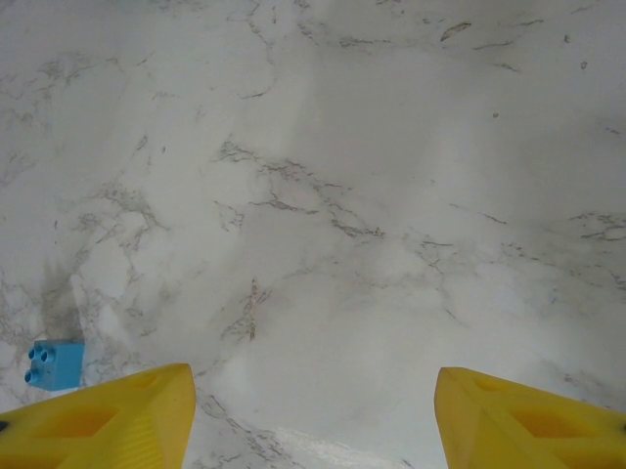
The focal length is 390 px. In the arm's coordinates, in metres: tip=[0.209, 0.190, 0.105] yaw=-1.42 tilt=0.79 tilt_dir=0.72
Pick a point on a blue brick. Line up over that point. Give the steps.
Blue brick: at (55, 370)
Where the gripper would land: (414, 357)
Offset right in the picture ~ -0.246 m
Offset up in the picture ~ -0.019 m
Picture right, in the arm's axes = (cos(yaw), sin(yaw)) = (cos(-1.42), sin(-1.42)) = (0.150, -0.989)
Picture up, in the arm's axes = (-sin(yaw), cos(yaw)) = (0.989, 0.150)
Move = offset right * picture right + offset up * picture up = -0.246 * (0.150, -0.989) + (-0.019) * (0.989, 0.150) = (-0.056, 0.240) m
Target = tip + move = (0.209, 0.190) + (-0.056, 0.240) = (0.153, 0.430) m
Length of the move = sqrt((-0.056)**2 + 0.240**2) = 0.246 m
Lined up before moving (within 0.02 m)? 0.246 >= 0.02, so no
